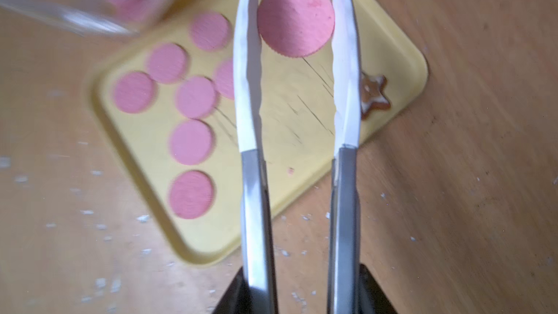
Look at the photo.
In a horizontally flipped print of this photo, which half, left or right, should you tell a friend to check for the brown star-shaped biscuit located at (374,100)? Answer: Left
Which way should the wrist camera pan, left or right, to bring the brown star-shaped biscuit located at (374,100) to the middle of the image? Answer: Right
